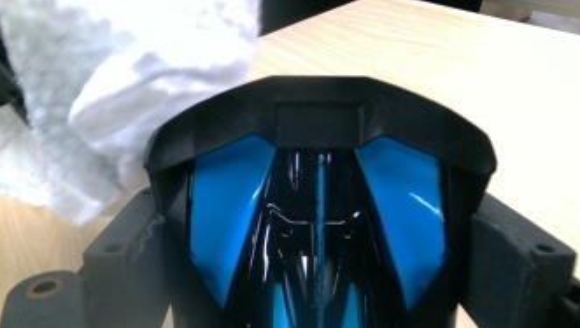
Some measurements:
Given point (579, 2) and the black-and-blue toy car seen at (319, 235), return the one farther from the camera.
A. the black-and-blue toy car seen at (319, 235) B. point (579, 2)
B
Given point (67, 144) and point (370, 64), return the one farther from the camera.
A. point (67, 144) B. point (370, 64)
B
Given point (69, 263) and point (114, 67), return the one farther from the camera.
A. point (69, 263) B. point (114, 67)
A
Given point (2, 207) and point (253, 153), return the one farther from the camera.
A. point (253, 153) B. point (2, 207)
B
